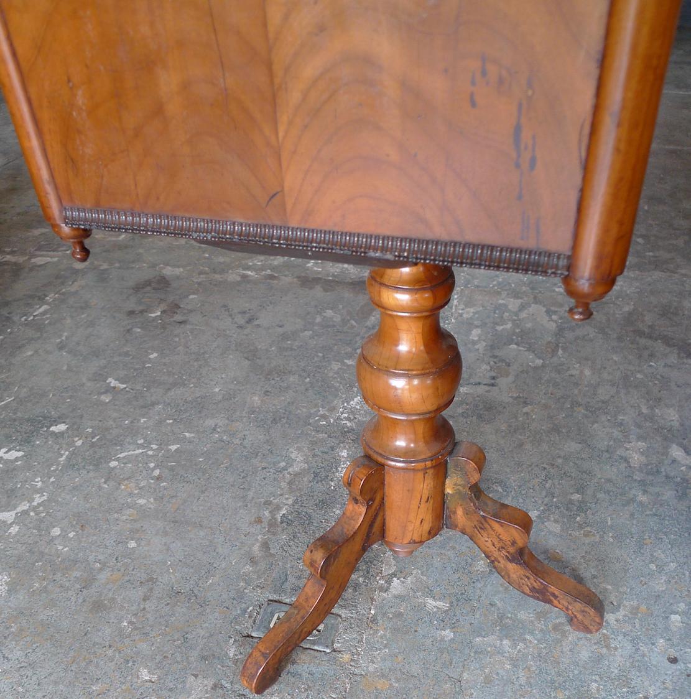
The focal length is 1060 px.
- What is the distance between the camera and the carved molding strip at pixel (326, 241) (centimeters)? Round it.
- About 109 cm
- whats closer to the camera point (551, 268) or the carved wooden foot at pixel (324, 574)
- Point (551, 268)
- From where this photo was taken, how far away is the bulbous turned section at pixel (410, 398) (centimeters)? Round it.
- About 136 cm
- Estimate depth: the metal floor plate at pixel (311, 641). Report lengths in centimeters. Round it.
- About 149 cm
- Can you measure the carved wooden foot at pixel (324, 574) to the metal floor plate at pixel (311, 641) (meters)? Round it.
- About 0.12 m
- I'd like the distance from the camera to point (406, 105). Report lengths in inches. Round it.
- About 40 in
